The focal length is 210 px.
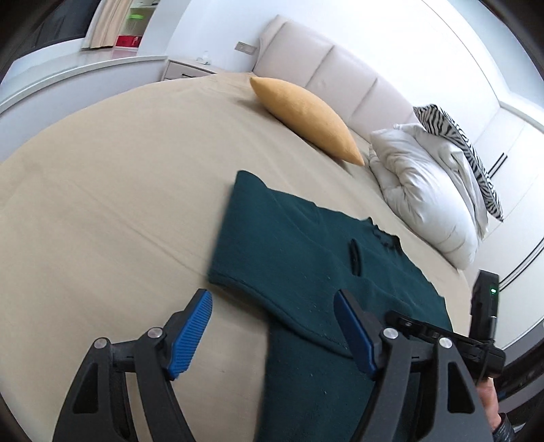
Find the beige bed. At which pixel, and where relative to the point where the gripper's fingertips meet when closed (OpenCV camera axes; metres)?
(102, 190), offset (-0.173, -0.078, 0.027)

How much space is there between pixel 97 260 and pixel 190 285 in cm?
8.4

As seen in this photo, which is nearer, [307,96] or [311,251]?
[311,251]

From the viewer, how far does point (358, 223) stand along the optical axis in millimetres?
384

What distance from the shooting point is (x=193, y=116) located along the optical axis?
348 millimetres

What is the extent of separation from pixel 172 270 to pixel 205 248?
40mm

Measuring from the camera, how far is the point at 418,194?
21.00 inches

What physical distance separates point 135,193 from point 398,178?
33.42 inches

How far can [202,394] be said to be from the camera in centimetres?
10.6

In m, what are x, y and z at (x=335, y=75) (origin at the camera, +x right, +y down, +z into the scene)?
(0.506, -1.248, 1.252)

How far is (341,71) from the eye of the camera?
1214 mm

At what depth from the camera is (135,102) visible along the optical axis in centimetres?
28.8

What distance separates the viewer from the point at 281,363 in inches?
5.74

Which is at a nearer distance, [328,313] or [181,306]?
[181,306]

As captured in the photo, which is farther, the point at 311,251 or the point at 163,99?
the point at 163,99

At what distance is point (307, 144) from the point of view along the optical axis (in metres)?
0.564

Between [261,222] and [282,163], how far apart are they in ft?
0.678

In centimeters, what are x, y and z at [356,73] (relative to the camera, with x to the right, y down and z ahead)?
(67.6, -127.3, 120.3)
